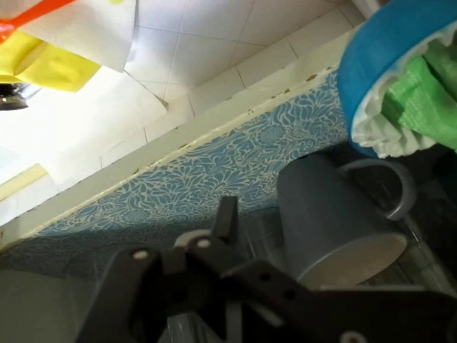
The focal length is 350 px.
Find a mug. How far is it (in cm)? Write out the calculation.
Pixel: (323, 214)
Edge pixels: (281, 220), (398, 220)
Size in pixels = 398 - 281 = 117 px
Physical size: about 9.4 cm
Distance = focal length * physical size / size in pixels = 350 * 9.4 / 117 = 28.1 cm
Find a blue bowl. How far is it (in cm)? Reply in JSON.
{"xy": [390, 52], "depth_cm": 18.4}
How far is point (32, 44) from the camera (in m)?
0.482
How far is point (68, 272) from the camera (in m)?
0.341
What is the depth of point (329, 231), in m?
0.249
